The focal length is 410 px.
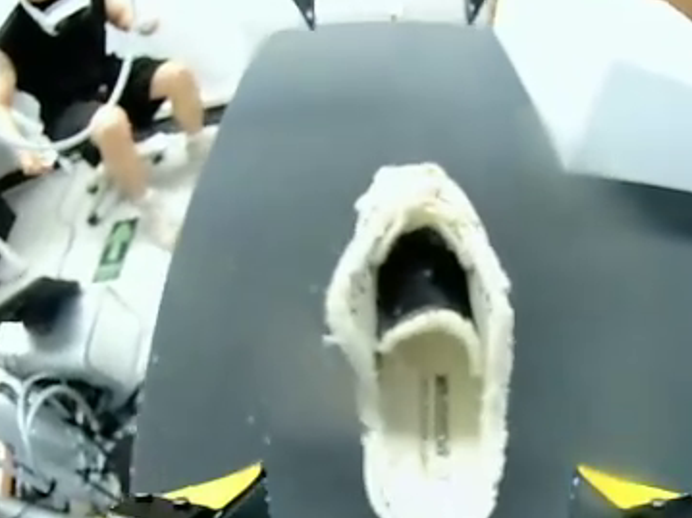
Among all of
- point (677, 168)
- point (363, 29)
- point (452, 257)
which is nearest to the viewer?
point (452, 257)

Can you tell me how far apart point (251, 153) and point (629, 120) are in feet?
1.228

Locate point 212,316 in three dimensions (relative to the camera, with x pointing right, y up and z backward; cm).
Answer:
(-10.5, -4.1, -30.7)

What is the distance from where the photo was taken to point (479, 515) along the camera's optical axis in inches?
6.42

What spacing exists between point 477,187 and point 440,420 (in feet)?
0.740

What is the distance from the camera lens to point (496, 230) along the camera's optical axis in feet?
1.073

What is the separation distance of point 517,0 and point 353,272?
0.505 m

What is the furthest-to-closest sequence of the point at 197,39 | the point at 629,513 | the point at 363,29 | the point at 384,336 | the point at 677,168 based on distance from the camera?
the point at 197,39 > the point at 363,29 > the point at 677,168 > the point at 384,336 > the point at 629,513

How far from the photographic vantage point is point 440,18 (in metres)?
1.290

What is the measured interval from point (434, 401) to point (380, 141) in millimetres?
277

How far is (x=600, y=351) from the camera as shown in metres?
0.253

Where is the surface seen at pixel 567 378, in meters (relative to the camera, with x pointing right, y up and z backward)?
(0.153, -0.080, -0.245)

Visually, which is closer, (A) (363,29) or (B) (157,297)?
(A) (363,29)

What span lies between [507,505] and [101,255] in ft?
5.349

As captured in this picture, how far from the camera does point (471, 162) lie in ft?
1.245

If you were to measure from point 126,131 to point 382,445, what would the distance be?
1299 mm

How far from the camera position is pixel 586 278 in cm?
29.2

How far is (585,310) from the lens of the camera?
274 millimetres

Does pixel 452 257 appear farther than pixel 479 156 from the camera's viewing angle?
No

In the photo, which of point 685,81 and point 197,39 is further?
point 197,39

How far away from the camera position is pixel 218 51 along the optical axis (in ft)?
4.788

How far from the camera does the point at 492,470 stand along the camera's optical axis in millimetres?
176

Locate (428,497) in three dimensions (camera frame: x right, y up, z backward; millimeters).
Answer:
(39, -121, -180)
